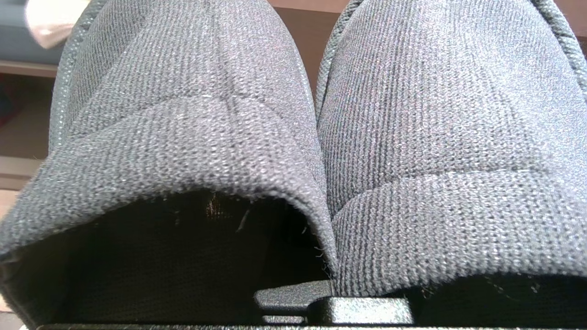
Operator: Quick check: how far is the surface at (x=61, y=22) from the surface at (x=44, y=43)?
(A) 4 centimetres (B) 14 centimetres (C) 2 centimetres (D) 8 centimetres
Robot: D
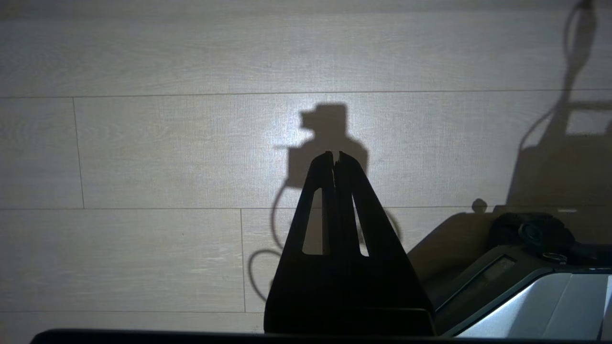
Operator: Quick check: how far is the surface at (x=553, y=145) from the surface at (x=457, y=128)?
(A) 9 centimetres (B) 17 centimetres (C) 5 centimetres
Robot: B
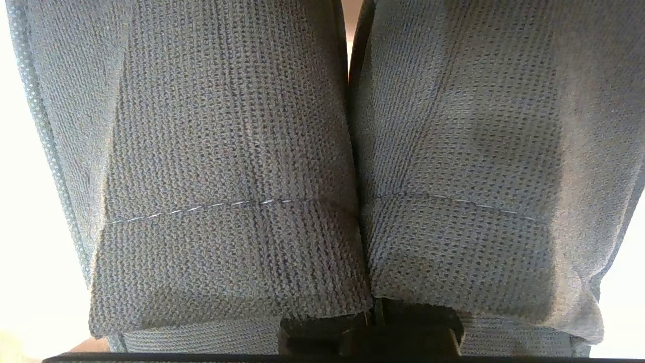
Operator: Quick check: how far is the surface at (x=627, y=319) from the surface at (x=626, y=337)?
(A) 4 centimetres (B) 2 centimetres
Robot: B
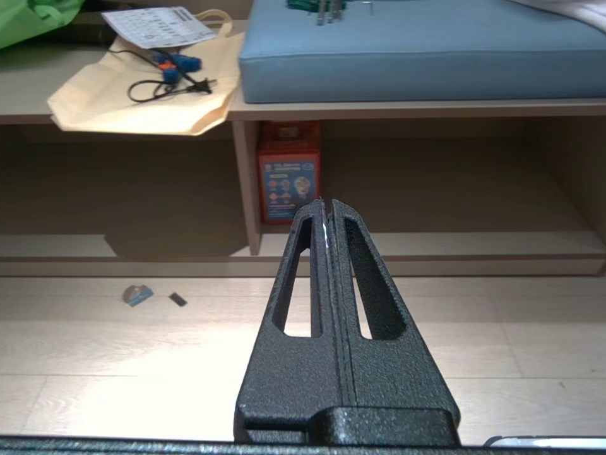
Operator: Quick check: how far is the surface at (x=209, y=236) from the surface at (x=602, y=406)?
(A) 40 centimetres (B) 9 centimetres (C) 19 centimetres (D) 85 centimetres
Robot: D
